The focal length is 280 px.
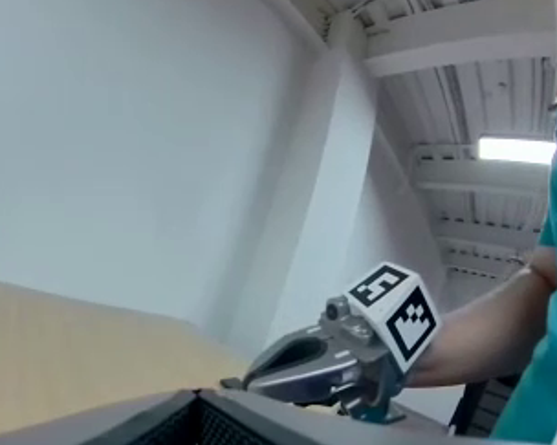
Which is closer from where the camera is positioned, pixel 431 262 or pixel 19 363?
pixel 19 363

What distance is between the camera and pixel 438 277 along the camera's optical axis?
512.4cm

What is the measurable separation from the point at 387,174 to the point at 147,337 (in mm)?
2739

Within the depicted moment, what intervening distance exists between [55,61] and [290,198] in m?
1.23

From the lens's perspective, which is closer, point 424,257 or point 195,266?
point 195,266

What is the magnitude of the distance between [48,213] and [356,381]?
38.38 inches

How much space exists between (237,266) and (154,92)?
35.72 inches

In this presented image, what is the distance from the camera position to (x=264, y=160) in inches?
59.57

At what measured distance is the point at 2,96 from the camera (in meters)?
0.57

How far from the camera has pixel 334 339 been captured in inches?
10.50

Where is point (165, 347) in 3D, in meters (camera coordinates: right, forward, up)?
(-0.321, 0.723, -0.375)

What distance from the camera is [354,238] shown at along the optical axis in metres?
2.47

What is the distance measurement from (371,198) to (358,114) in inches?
39.18

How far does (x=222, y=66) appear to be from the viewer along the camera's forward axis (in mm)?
1254

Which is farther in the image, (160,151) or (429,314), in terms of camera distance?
(160,151)

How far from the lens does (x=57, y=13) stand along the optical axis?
67.2cm

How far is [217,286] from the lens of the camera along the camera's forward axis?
1313mm

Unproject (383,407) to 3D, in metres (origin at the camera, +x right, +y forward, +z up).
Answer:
(0.115, 0.246, -0.175)

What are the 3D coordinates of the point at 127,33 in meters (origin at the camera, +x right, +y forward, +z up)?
(-0.528, 0.886, 0.773)

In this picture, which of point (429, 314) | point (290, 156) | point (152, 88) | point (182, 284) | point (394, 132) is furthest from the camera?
point (394, 132)

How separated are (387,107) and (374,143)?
0.39 metres

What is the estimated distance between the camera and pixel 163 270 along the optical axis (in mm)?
1082

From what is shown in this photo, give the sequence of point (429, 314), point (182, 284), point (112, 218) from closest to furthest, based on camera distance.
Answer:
point (429, 314) < point (112, 218) < point (182, 284)
